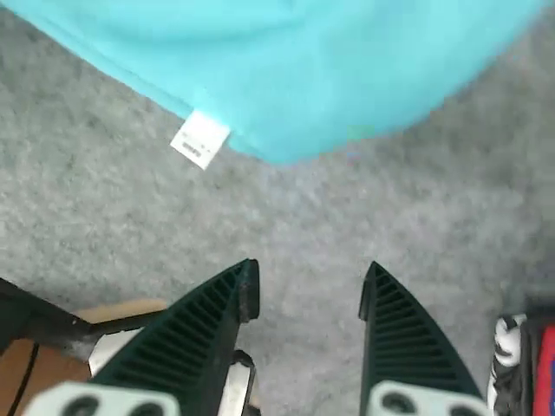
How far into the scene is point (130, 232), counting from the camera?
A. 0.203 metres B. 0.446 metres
A
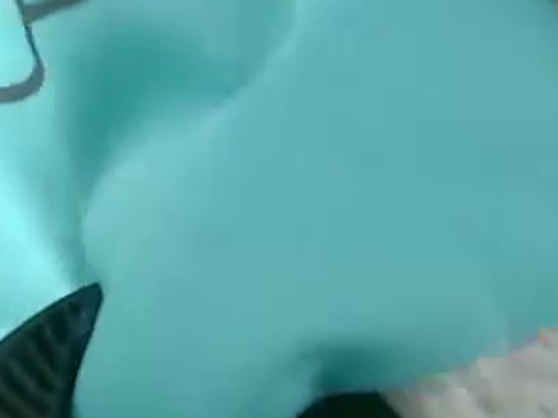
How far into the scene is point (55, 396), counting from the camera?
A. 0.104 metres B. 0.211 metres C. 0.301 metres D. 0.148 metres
A
